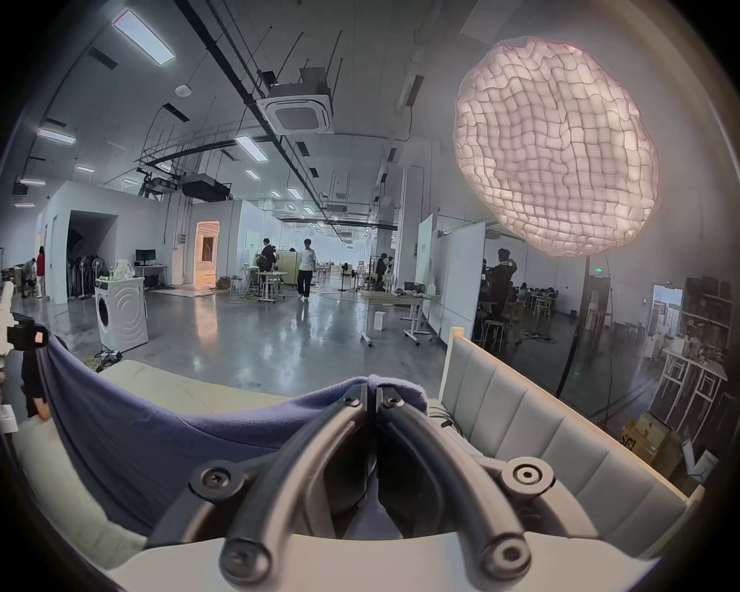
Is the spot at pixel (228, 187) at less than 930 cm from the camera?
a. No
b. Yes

b.

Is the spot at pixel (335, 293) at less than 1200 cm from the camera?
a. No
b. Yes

b.

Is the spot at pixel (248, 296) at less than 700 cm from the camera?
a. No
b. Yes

b.

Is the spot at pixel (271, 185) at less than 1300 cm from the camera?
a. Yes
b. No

a.

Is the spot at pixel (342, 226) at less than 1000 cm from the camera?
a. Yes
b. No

a.

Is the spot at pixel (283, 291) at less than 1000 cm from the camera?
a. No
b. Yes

b.

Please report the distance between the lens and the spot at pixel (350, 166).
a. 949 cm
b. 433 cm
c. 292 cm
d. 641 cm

d.

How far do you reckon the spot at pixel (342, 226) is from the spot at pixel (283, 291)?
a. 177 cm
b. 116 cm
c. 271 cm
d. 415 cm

c.

